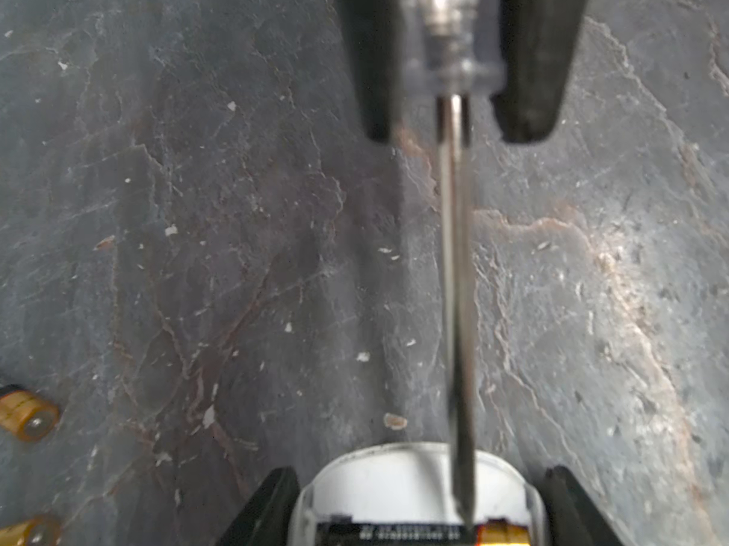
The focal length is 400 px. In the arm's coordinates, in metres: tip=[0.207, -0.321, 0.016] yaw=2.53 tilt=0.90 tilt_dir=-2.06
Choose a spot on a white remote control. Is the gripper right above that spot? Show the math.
White remote control: at (383, 485)
Spot straight below the gripper: (416, 498)
Error right in the image ≈ -0.006 m
Error up in the image ≈ 0.003 m
Image right, in the arm's axes = (cos(yaw), sin(yaw)) = (cos(2.53), sin(2.53)) = (-0.819, 0.574)
Image up, in the arm's axes = (-sin(yaw), cos(yaw)) = (-0.574, -0.819)
Move = error right × image right + error up × image up = -0.006 × (-0.819, 0.574) + 0.003 × (-0.574, -0.819) = (0.003, -0.006) m
Goal = tip + move = (0.207, -0.321) + (0.003, -0.006) = (0.210, -0.327) m
Length of the move = √(0.003² + (-0.006)²) = 0.007 m
Lined up (within 0.02 m)? 0.007 < 0.02, so yes
